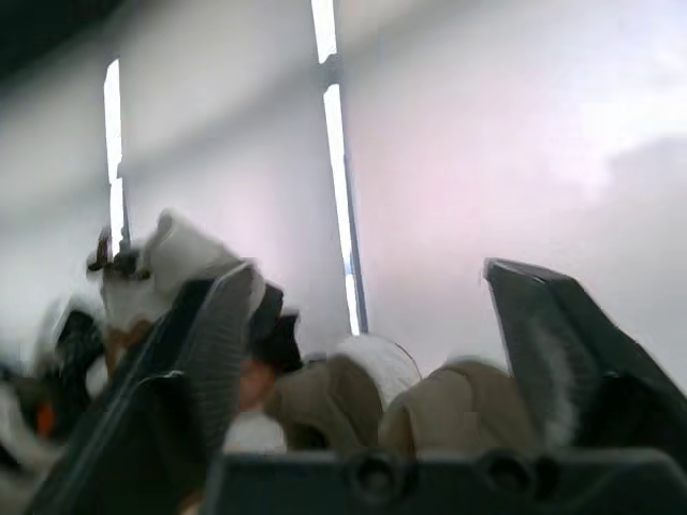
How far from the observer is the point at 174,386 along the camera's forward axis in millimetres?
66

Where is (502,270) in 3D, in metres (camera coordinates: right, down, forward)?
(0.038, 0.003, 0.099)

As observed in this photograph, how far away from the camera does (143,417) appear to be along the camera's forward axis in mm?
64

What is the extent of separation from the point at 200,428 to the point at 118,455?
14mm

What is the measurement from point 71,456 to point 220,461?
0.90 inches

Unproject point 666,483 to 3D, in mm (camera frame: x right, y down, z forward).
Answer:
(38, 27, 49)

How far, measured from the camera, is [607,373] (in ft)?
0.21

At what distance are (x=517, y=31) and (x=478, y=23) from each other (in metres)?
0.09

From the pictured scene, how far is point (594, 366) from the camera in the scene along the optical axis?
65 millimetres

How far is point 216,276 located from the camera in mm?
86

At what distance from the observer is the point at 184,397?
2.65 inches

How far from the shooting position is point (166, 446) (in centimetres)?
6.8

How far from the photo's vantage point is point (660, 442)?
0.06 m

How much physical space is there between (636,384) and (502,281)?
0.04 meters

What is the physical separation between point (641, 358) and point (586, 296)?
0.01 m

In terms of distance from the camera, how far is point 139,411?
63 mm

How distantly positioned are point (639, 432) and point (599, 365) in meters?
0.01

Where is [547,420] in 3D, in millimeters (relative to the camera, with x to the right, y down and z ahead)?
(36, 28, 73)
